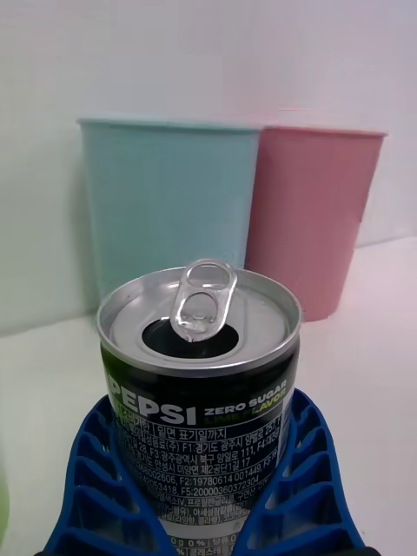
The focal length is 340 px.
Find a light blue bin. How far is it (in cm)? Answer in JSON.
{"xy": [147, 195], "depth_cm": 25.7}
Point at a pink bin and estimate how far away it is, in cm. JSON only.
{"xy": [308, 203], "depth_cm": 36.0}
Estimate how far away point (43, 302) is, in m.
0.388
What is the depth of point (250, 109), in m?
0.434
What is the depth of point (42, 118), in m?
0.320
